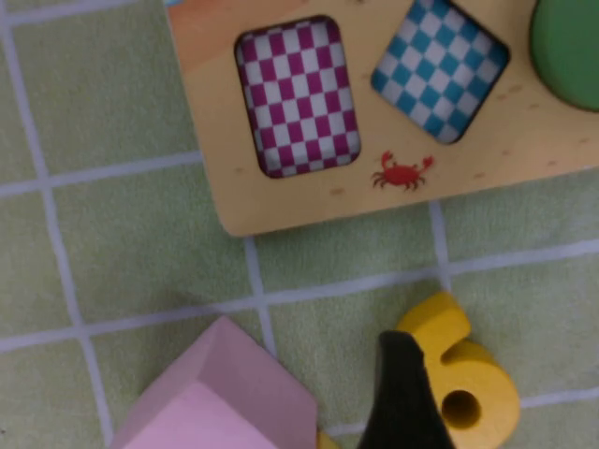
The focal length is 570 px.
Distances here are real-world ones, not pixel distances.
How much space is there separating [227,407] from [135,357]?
4.9cm

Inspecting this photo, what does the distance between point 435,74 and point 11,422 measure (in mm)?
146

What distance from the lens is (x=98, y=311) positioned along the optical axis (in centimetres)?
15.3

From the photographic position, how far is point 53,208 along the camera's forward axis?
0.149 meters

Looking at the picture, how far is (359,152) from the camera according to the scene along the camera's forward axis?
13.6 cm

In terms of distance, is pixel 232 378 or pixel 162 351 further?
pixel 162 351

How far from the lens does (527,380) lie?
0.503ft

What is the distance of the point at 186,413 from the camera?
0.117 meters

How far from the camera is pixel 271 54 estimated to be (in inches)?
5.26

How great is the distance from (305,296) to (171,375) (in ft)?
0.128

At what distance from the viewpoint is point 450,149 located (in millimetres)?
136

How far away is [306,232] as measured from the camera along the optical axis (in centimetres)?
14.8

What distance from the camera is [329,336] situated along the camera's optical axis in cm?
15.3

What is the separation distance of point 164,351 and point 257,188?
5.4cm

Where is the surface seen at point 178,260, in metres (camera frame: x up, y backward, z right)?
(-0.008, -0.150, -0.033)

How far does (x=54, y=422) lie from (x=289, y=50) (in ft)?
0.390

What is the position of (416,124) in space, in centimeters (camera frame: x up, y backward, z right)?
(2.5, -13.5, 2.7)

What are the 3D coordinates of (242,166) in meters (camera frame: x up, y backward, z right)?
(0.015, -0.136, -0.014)

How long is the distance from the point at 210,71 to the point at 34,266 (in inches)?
2.78
